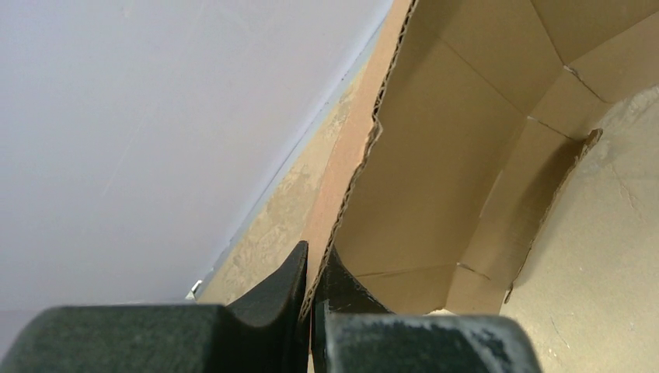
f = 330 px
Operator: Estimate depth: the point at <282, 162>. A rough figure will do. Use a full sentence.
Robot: The distance from the camera to the point at <282, 162> is 61 centimetres.
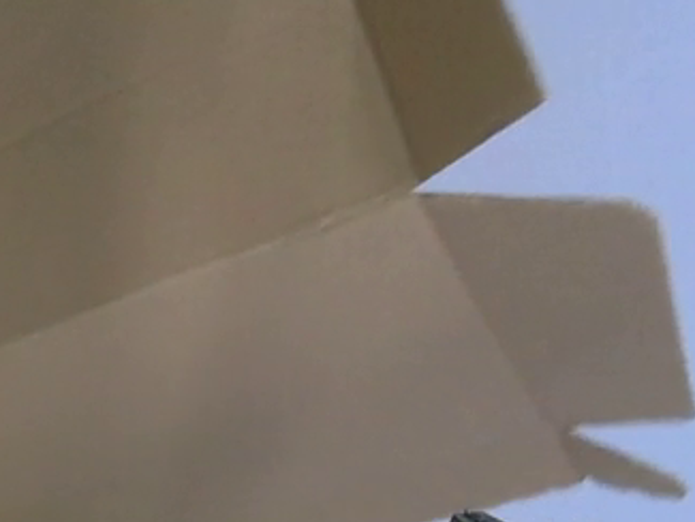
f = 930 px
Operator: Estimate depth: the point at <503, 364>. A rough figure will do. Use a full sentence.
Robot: The distance from the camera to the point at <503, 364> is 34 centimetres.
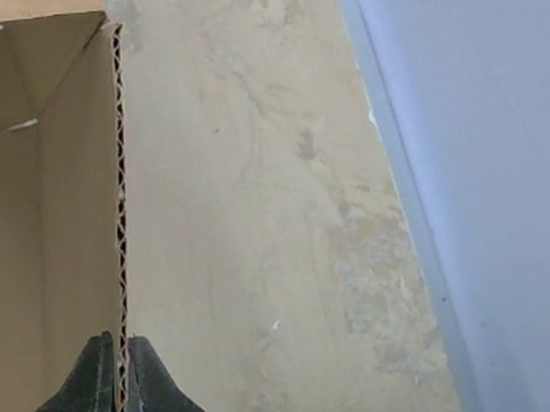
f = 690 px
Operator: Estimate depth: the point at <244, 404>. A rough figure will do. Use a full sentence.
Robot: The distance from the camera to the point at <244, 404> is 49 centimetres.
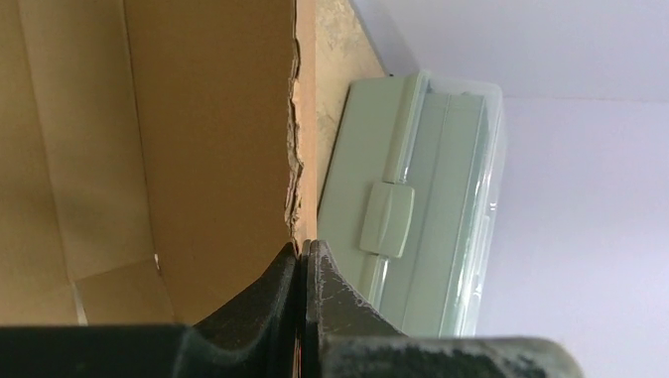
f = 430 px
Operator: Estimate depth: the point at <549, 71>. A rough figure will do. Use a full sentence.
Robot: The distance from the camera to the point at <549, 71> is 69 centimetres.
